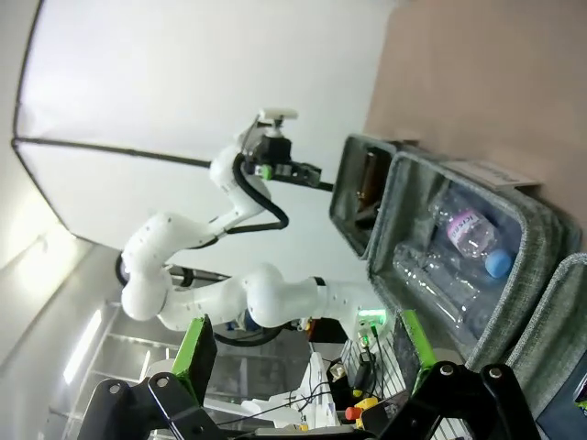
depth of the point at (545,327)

214 millimetres

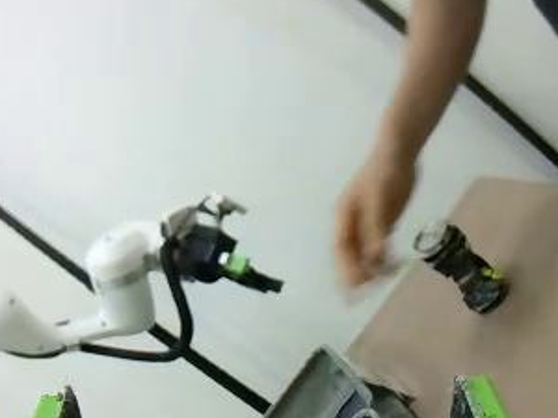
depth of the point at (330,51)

1514 millimetres

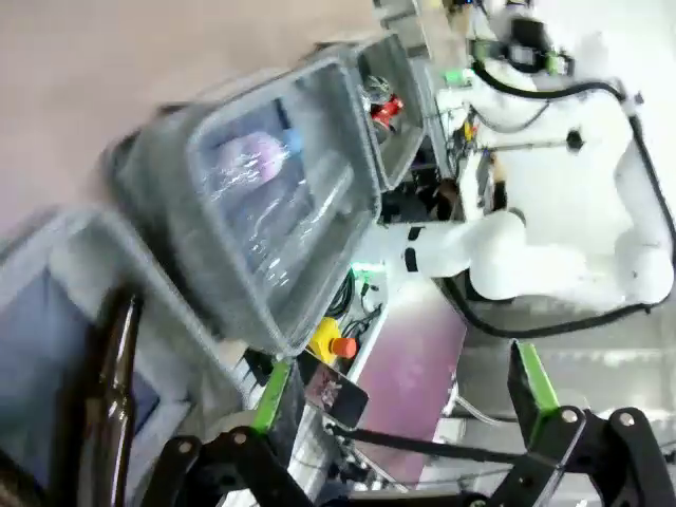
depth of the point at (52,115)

224 millimetres

